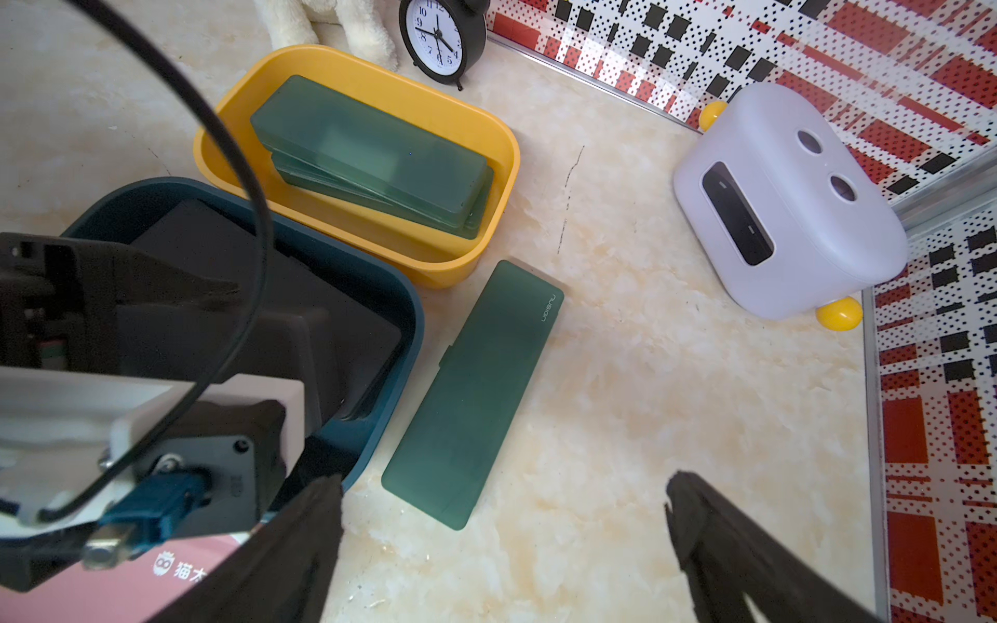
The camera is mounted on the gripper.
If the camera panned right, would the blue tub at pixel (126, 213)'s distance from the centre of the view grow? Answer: yes
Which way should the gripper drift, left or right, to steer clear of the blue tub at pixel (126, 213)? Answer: right
